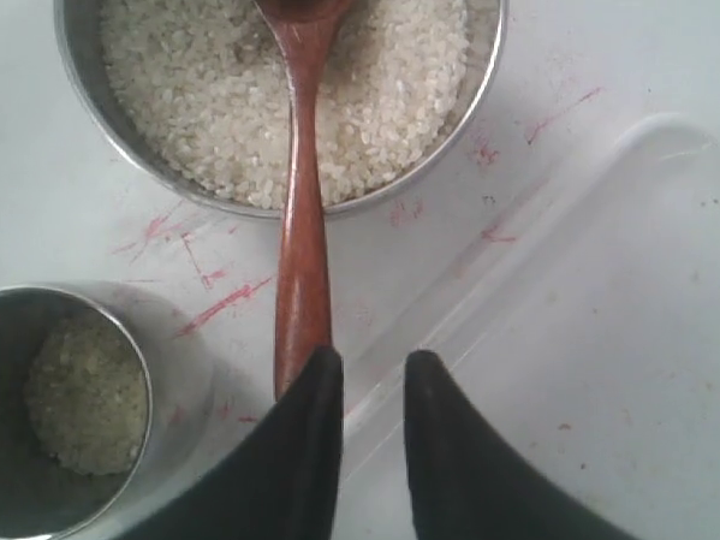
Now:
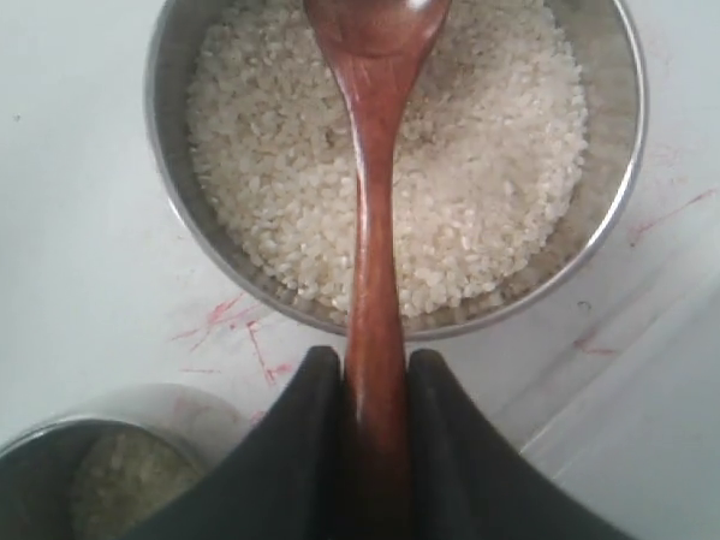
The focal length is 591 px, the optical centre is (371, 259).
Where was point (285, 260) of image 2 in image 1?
[201, 163]
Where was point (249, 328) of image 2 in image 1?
[183, 239]
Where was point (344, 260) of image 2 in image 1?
[254, 160]
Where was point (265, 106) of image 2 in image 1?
[174, 26]
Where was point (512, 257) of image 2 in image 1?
[408, 149]
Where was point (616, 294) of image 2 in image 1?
[516, 187]
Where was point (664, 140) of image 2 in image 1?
[556, 45]
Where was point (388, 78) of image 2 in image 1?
moved
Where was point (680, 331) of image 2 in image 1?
[575, 216]
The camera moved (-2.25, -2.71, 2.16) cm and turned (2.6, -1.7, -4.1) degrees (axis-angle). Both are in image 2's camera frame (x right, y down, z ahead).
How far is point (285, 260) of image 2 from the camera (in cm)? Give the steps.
In image 1: (201, 163)
Lens distortion: small
Without the rotation = (201, 163) rotated by (-2.6, 1.7, 4.1) degrees = (227, 180)
Disparity in y = 180 - 260 = -80 px
Pixels from centre = 180 - 259 = -79 px
Depth = (focal length · move down - pixels from centre · move ahead) / disparity = (591 · (-2.71) - (-79) · 2.16) / (-80) = (-1601.61 - (-170.64)) / (-80) = -1430.97 / (-80) = 17.9 cm
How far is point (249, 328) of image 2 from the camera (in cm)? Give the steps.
In image 1: (183, 239)
Lens distortion: small
Without the rotation = (183, 239) rotated by (-2.6, 1.7, 4.1) degrees = (203, 253)
Disparity in y = 253 - 328 = -75 px
Pixels from centre = 253 - 259 = -6 px
Depth = (focal length · move down - pixels from centre · move ahead) / disparity = (591 · (-2.71) - (-6) · 2.16) / (-75) = (-1601.61 - (-12.96)) / (-75) = -1588.65 / (-75) = 21.2 cm
